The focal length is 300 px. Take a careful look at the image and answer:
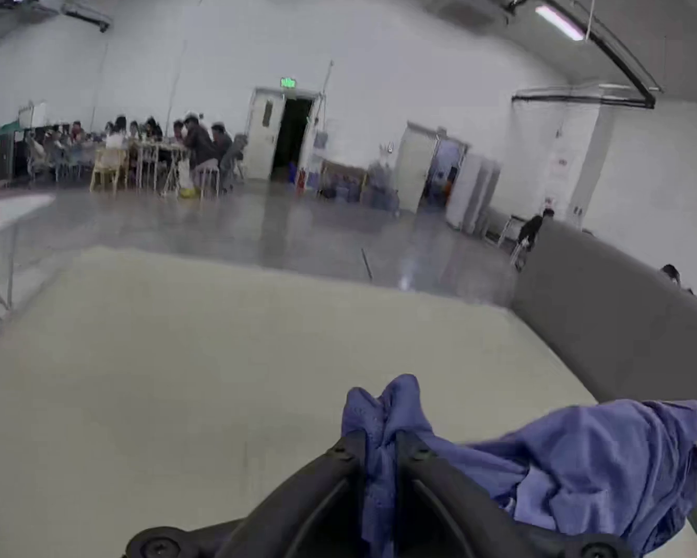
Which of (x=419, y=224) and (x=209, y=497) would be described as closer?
(x=209, y=497)

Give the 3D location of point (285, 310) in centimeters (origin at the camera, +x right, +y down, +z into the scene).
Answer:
(-20.0, 9.8, 93.0)

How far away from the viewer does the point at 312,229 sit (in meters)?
3.986

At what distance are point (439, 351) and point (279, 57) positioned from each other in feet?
23.489

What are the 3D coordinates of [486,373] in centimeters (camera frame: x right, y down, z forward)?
(43.0, 29.3, 82.3)

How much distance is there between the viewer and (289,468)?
0.448 metres

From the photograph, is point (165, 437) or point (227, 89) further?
point (227, 89)

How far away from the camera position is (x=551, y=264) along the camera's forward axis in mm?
1082

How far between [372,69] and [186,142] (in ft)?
14.781

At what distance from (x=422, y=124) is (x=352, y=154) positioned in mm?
1866

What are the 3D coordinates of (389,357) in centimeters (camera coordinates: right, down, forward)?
(11.4, 22.2, 81.7)

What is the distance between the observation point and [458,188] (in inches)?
264.16

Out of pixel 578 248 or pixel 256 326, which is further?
pixel 578 248

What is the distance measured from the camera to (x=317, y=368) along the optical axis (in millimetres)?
713

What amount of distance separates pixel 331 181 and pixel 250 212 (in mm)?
2762

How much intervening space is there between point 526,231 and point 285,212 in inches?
160.54

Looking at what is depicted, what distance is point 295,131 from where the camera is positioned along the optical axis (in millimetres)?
6502

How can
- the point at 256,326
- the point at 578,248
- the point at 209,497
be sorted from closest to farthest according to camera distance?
the point at 209,497 → the point at 256,326 → the point at 578,248

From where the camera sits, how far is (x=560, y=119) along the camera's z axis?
6.461 metres

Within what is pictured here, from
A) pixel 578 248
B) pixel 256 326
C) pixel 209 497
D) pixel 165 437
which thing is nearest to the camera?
pixel 209 497

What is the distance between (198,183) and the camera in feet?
13.881

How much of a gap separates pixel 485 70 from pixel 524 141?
2.290m

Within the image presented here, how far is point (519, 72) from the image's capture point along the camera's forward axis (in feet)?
19.321
